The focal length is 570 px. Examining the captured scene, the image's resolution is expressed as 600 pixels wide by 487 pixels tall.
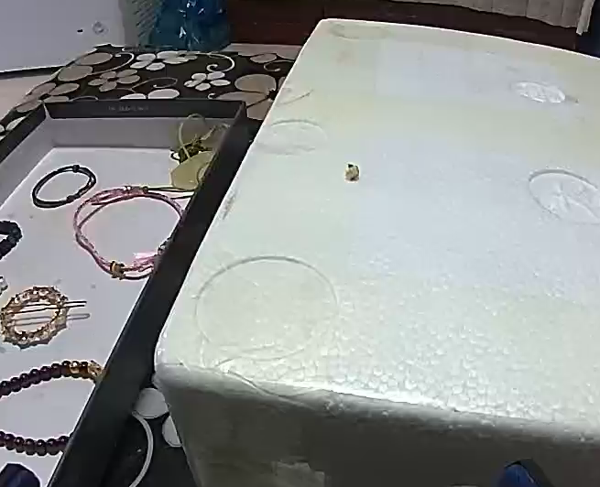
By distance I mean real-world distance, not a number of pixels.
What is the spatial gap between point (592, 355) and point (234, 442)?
0.104 meters

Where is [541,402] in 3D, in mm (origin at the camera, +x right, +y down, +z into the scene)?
(61, 38, 128)

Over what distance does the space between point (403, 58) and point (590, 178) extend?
13.0cm

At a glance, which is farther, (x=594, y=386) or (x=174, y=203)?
(x=174, y=203)

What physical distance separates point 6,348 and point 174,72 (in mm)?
350

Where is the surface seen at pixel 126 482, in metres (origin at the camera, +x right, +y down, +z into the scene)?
(-0.071, 0.097, 0.208)

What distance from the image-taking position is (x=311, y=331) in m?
0.148

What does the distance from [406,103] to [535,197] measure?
3.20 inches

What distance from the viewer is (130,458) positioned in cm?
21.7

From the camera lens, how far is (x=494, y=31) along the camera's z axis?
158.0cm

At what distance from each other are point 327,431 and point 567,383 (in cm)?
6.5

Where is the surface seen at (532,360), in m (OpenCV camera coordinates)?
(0.062, 0.029, 0.138)

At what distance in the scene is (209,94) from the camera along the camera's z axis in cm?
48.3

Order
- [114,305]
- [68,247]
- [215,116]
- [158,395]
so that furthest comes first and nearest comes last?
[215,116] → [68,247] → [114,305] → [158,395]

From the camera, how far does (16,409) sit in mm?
230

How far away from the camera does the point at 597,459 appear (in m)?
0.124

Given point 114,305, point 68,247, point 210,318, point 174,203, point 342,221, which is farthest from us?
point 174,203

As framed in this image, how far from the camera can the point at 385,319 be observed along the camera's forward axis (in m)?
0.151

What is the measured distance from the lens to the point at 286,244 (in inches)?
6.86

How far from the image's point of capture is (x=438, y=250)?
6.72 inches

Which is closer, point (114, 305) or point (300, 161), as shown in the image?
point (300, 161)

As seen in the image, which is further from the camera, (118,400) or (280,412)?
(118,400)

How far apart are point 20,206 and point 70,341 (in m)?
0.144
